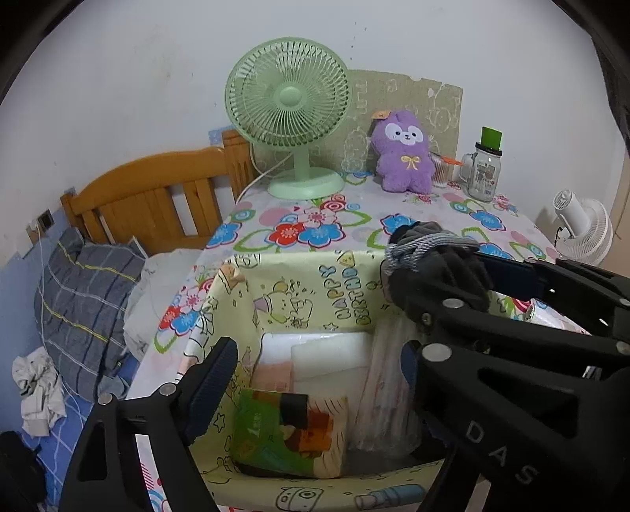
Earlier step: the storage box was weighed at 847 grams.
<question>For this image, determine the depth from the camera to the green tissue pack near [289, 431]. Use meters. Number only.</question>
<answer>0.124</answer>
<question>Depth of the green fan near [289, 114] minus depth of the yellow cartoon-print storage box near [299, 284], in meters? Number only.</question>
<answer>0.149</answer>
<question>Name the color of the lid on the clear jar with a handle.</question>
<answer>Green</answer>
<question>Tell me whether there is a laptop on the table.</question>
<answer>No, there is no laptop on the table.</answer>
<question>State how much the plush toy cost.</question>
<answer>Can't tell from the photo</answer>
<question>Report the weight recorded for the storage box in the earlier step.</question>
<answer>The storage box was recorded at 847 grams.</answer>
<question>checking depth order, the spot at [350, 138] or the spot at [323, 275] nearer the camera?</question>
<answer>spot at [323, 275]</answer>
